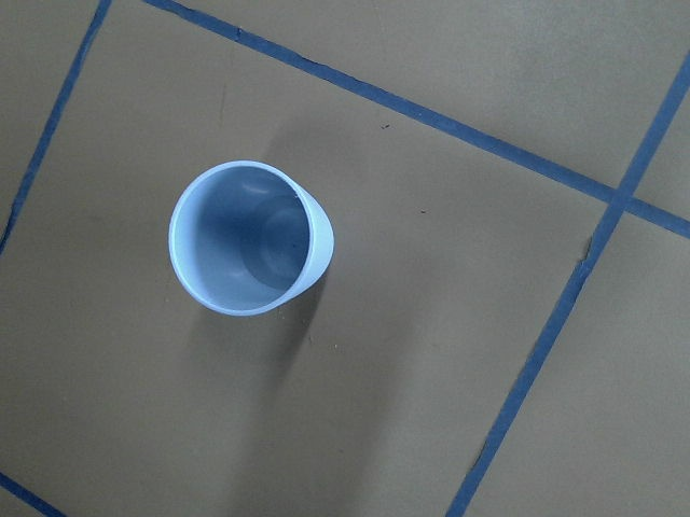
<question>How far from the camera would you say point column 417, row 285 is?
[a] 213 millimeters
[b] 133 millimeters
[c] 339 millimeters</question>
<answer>[c] 339 millimeters</answer>
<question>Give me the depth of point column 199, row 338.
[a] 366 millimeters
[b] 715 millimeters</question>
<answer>[a] 366 millimeters</answer>
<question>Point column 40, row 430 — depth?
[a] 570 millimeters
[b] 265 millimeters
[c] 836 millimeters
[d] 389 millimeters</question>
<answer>[d] 389 millimeters</answer>
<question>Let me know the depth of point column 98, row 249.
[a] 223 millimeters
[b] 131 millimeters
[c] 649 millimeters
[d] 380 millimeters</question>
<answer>[d] 380 millimeters</answer>
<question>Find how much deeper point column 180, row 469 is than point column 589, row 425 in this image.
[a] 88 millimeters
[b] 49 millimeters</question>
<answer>[b] 49 millimeters</answer>
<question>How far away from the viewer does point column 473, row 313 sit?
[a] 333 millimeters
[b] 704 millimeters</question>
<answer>[a] 333 millimeters</answer>
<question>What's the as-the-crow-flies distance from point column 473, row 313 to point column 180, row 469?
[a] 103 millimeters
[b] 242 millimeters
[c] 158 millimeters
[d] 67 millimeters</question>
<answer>[b] 242 millimeters</answer>
